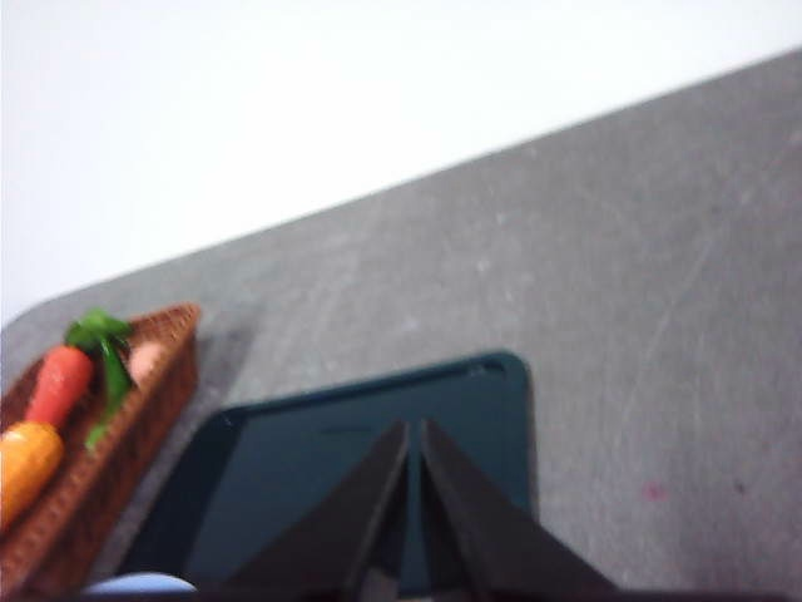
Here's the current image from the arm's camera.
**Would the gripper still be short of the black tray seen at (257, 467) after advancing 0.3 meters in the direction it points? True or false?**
False

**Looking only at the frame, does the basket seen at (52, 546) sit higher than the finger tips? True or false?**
False

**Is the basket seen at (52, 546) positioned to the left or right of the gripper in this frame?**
Left

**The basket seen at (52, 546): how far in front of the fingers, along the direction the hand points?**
154 millimeters

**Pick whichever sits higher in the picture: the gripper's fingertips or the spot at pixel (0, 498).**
The gripper's fingertips

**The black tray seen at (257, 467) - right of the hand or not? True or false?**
False

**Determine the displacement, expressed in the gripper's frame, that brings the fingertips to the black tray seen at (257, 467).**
107 millimeters to the left / 178 millimeters down / 220 millimeters forward

